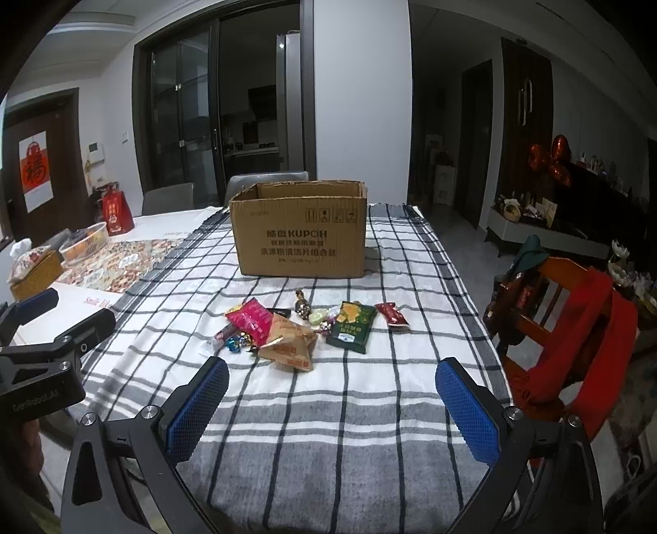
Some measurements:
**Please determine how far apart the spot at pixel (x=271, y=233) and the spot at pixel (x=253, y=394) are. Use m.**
0.26 m

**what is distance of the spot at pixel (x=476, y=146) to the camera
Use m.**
2.40 m

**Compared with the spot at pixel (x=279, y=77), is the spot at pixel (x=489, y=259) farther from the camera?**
yes

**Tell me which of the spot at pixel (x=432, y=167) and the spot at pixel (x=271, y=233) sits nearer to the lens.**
the spot at pixel (x=271, y=233)

